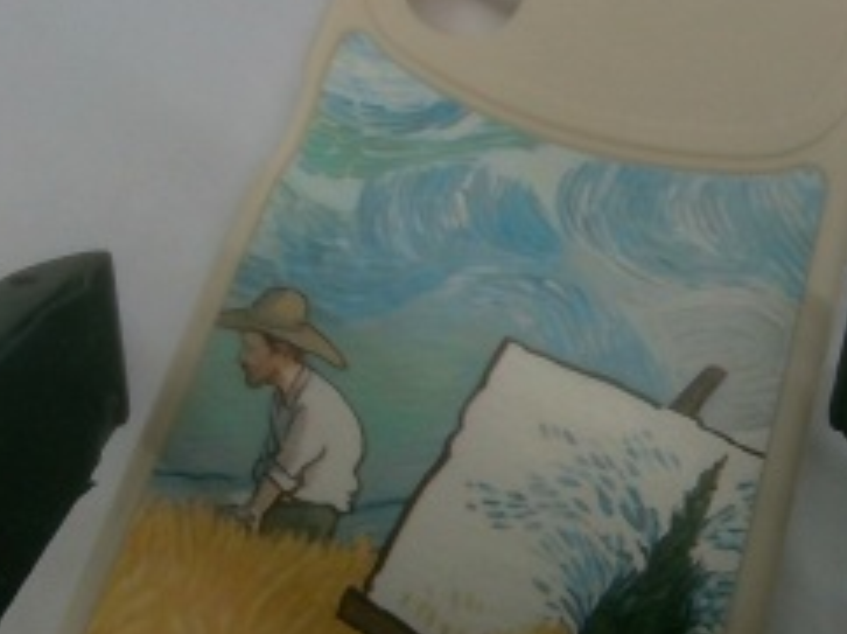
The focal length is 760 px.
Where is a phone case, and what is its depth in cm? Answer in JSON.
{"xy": [474, 432], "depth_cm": 10.3}
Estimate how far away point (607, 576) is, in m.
0.10
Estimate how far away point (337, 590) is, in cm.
9.9
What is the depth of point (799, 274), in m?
0.11
